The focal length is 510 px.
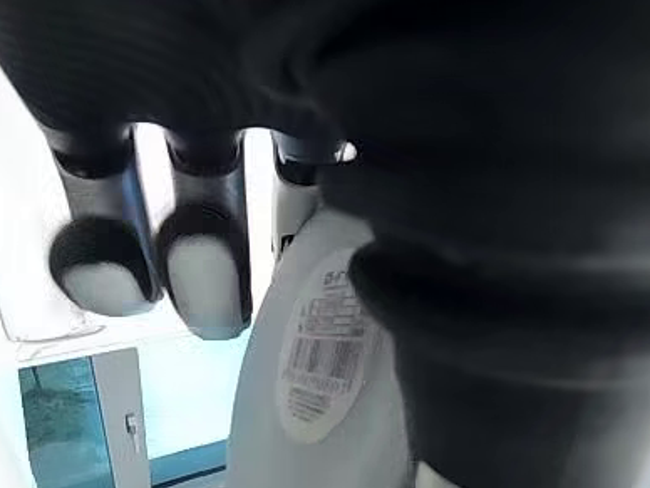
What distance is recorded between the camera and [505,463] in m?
0.058

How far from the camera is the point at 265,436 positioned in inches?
4.36

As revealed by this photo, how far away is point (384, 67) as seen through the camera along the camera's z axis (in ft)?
0.181

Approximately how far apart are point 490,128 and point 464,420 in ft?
0.108

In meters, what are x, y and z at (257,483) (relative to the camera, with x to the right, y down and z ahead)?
(-0.015, 0.054, 0.109)

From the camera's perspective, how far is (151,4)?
66mm

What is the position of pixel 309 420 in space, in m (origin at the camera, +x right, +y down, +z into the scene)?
(-0.003, 0.036, 0.100)

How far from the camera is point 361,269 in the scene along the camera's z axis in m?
0.070

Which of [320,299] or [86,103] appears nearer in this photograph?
[86,103]

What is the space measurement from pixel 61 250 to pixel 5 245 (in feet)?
2.823

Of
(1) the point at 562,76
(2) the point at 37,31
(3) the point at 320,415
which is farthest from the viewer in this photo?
(3) the point at 320,415

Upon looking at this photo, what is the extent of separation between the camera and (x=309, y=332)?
11.2 centimetres

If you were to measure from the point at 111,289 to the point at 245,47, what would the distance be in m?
0.075

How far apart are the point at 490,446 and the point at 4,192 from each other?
89.5cm

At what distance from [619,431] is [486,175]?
0.033 metres

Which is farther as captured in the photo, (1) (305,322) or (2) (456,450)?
(1) (305,322)

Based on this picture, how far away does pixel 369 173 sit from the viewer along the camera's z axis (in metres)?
0.063

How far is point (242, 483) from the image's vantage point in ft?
0.377

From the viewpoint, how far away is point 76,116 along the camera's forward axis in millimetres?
87

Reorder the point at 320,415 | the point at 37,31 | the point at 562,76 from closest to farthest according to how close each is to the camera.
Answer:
the point at 562,76, the point at 37,31, the point at 320,415

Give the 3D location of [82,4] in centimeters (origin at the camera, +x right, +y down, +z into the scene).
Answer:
(-3.0, -2.9, 6.7)

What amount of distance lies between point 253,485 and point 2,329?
3.072 feet

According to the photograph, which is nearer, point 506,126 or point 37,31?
point 506,126
